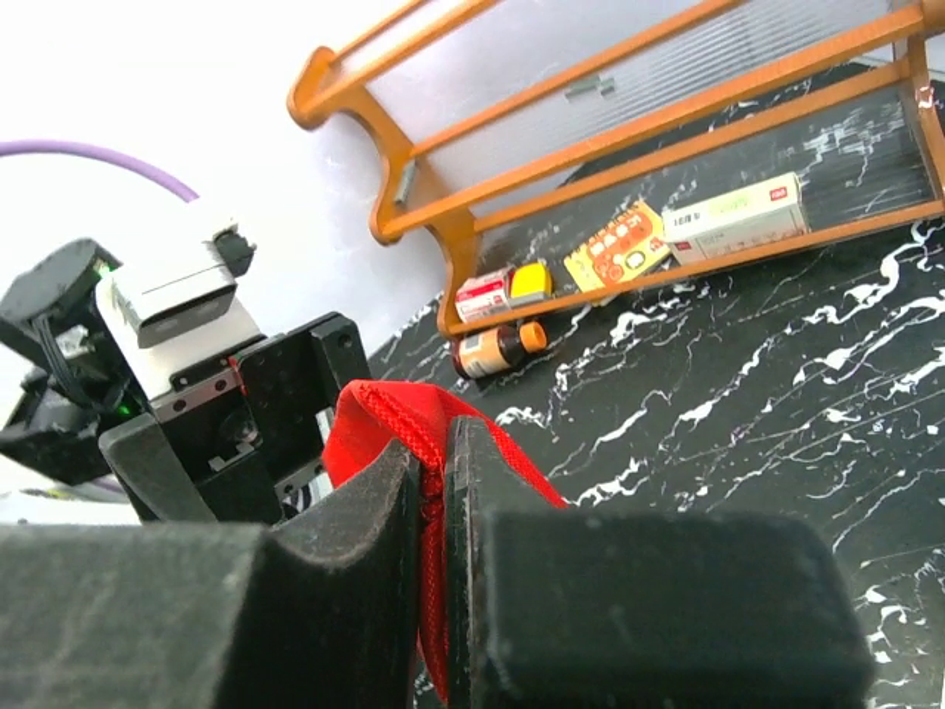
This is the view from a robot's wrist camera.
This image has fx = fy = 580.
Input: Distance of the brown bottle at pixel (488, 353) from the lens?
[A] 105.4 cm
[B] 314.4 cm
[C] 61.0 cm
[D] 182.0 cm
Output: [C]
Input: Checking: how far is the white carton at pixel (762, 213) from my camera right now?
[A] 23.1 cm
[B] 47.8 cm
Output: [B]
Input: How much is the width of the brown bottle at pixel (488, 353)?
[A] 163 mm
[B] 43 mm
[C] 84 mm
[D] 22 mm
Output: [B]
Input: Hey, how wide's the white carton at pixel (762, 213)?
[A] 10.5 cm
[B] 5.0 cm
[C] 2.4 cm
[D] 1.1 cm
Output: [B]
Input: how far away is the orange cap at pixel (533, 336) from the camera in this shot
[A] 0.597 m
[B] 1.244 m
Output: [A]
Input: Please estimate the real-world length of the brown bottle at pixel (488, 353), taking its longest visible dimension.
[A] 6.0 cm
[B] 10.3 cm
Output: [B]
